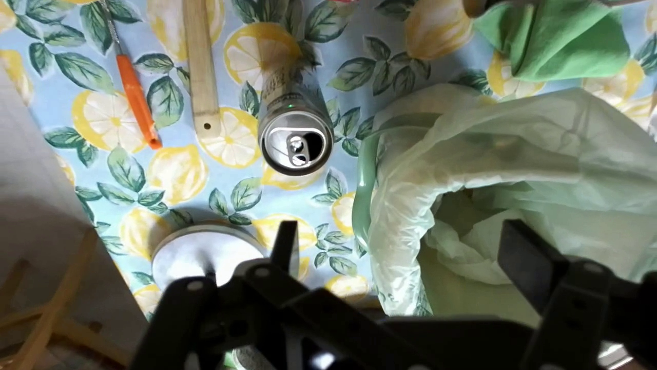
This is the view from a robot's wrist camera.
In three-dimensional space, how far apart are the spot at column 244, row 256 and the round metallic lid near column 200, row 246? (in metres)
roughly 0.058 metres
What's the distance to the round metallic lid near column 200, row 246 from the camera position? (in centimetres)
roughly 48.7 centimetres
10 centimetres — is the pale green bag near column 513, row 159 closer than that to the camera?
no
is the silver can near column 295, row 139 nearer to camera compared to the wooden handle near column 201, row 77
yes
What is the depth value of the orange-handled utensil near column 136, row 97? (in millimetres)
roughly 383 millimetres
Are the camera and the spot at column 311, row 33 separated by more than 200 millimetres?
yes
